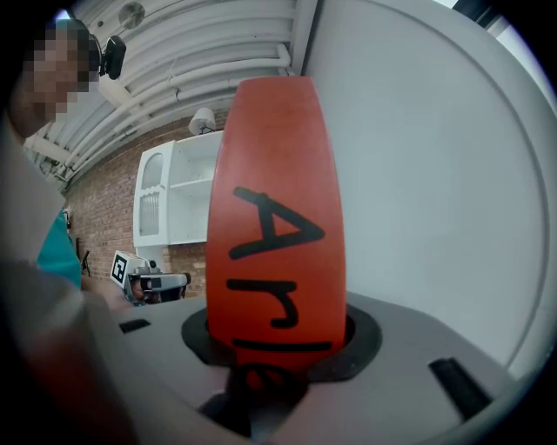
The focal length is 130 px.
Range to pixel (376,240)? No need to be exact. 506 mm.
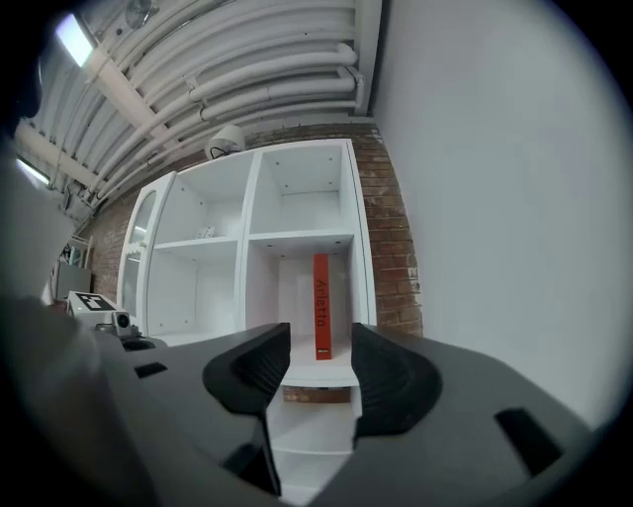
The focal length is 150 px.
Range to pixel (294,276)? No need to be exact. 558 mm.
